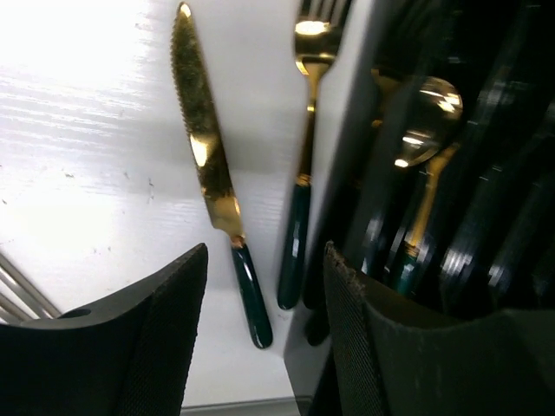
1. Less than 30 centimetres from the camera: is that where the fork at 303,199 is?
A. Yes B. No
A.
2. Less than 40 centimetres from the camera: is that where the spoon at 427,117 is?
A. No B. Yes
B.
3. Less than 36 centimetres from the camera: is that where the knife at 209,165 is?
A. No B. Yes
B.
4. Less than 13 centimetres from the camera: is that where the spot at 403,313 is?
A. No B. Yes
B.
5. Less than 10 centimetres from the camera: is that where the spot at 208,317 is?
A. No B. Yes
A.
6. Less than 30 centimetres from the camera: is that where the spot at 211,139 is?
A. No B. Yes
B.
